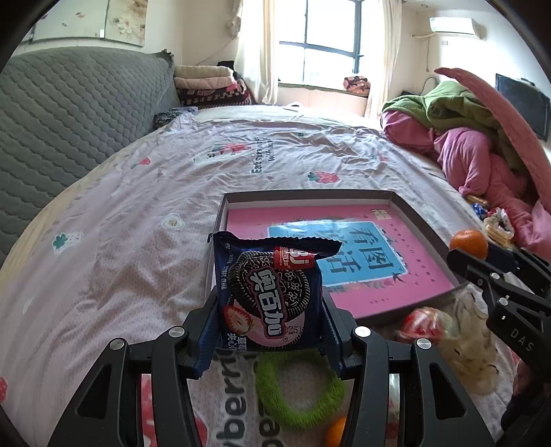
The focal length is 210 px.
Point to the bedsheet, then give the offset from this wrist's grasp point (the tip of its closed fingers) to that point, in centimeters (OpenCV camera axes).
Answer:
(145, 193), offset (-24.5, -11.8, 22.2)

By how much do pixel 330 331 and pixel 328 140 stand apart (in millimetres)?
664

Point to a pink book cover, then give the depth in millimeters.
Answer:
[348,254], 255 millimeters

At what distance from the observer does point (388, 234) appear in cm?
28.9

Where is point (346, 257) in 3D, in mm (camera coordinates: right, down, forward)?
(93, 26, 253)

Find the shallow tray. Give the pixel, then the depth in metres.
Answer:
(307,195), 0.337 metres

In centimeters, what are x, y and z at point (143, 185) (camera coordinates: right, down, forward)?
(-26.7, -10.5, 37.6)

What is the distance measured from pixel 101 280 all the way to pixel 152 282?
0.08 meters

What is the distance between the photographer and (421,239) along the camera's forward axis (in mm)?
270

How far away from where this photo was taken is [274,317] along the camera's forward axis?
0.10 metres

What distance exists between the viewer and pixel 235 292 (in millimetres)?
98

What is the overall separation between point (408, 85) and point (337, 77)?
1.16 metres

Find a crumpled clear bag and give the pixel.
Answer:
(461, 337)

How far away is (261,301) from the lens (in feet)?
0.32

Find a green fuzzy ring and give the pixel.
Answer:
(296,392)

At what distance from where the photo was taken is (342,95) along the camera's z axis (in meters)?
2.31

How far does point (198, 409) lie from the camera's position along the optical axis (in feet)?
0.37

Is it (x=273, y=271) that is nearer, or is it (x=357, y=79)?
(x=273, y=271)

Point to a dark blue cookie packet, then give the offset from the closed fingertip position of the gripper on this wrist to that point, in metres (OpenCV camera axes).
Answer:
(268, 292), offset (-0.002, -0.008, -0.034)

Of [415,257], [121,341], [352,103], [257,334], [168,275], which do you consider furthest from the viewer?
[352,103]

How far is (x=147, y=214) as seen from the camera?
0.30 m

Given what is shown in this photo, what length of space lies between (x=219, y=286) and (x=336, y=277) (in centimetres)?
16.2

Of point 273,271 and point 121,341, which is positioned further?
point 273,271
